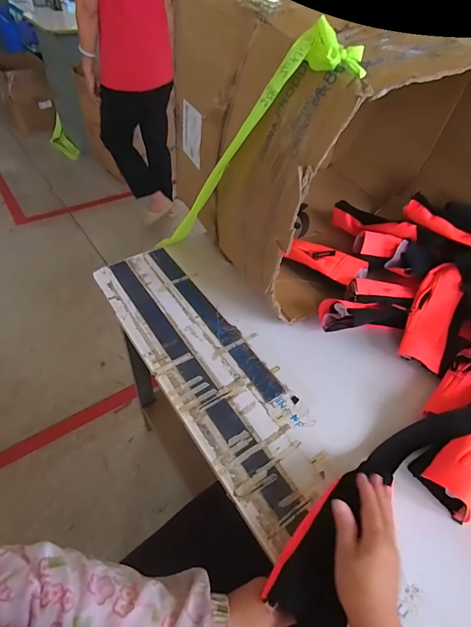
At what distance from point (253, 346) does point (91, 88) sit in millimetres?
1514

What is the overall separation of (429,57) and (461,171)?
0.505 meters

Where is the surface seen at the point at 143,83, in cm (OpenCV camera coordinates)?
(-42.3, -106.2, 163.0)

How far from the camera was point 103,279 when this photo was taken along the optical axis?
2.427ft

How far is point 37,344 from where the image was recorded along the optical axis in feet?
4.711

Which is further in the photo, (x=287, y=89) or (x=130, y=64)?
(x=130, y=64)

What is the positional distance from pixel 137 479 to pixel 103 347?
1.814 feet

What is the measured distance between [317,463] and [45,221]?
2.059m

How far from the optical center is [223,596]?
373 mm

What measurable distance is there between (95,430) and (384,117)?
1334mm

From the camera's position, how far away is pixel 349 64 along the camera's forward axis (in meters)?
0.392

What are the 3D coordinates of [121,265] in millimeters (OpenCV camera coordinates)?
(-250, -105, 771)

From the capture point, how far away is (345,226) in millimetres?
864

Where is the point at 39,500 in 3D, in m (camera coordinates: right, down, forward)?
(-0.616, 0.588, 1.109)

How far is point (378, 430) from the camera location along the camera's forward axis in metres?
0.552

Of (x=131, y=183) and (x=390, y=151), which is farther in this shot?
(x=131, y=183)

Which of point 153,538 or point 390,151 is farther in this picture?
point 390,151

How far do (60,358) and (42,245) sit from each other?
830 millimetres

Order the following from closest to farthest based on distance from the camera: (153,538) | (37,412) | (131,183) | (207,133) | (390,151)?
(153,538) → (207,133) → (390,151) → (37,412) → (131,183)

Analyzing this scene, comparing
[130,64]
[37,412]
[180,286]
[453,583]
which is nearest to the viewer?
[453,583]

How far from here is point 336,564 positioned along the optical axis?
1.256 ft

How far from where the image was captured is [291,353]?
0.649m

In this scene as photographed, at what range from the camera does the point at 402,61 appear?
423mm
